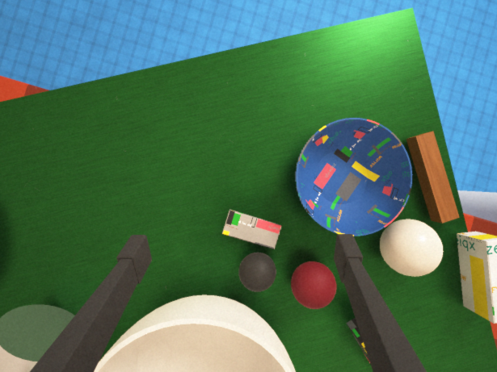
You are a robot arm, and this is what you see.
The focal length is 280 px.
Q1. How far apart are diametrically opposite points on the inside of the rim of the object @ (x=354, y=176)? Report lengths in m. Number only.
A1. 0.10

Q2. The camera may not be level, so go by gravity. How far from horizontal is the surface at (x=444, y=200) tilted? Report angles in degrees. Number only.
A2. 0

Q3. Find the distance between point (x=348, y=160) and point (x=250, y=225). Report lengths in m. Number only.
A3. 0.12

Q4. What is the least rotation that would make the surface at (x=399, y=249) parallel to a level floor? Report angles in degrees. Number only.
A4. 50

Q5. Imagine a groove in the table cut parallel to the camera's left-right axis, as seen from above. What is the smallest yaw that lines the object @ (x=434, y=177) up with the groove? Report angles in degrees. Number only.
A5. 73

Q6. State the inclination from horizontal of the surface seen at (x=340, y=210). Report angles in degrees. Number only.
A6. 36

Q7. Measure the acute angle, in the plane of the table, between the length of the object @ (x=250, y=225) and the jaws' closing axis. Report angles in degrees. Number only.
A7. 18

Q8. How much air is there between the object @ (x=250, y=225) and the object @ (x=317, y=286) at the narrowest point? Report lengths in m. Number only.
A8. 0.03

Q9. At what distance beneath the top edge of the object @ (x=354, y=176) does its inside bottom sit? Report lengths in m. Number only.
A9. 0.04

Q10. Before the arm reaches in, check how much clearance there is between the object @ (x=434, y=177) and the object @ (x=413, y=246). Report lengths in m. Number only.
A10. 0.02

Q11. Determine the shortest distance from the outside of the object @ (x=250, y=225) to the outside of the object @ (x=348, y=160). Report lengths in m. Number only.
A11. 0.03

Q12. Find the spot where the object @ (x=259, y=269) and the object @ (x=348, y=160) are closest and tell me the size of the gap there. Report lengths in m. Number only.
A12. 0.06

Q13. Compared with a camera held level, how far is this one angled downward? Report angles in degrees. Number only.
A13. 88

